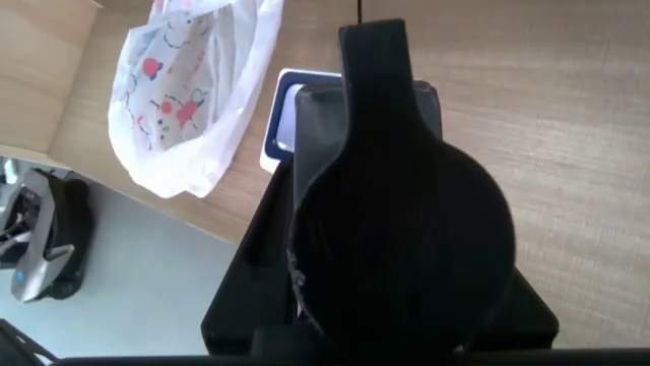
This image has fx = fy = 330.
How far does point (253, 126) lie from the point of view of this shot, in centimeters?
About 42.3 centimeters from the camera.
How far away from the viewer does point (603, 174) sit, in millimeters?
It's 257 millimeters away.
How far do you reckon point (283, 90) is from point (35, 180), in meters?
Straight line: 1.868 meters.
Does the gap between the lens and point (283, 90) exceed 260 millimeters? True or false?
true
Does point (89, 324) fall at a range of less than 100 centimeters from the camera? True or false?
false
